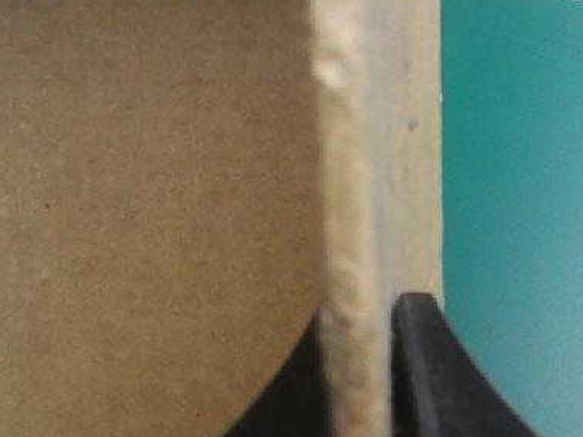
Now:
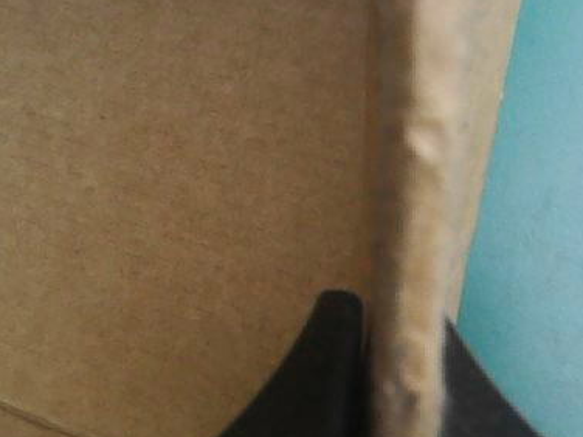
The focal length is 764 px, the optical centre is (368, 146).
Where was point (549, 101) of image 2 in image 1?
[503, 257]
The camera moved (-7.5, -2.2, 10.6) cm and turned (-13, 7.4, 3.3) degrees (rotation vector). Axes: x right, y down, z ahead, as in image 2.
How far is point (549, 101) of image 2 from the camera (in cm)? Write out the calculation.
In image 1: (503, 257)
Lens distortion: small
With the camera's turn undone = (503, 257) rotated by (13, -7.4, -3.3) degrees = (403, 77)
Disparity in x = 403 - 549 = -146 px
Pixels from centre = 403 - 368 = 35 px
Depth = (focal length * move right - pixels from centre * move ahead) / disparity = (764 * (-7.5) - 35 * 10.6) / (-146) = (-5730 - 371) / (-146) = -6101 / (-146) = 41.8 cm
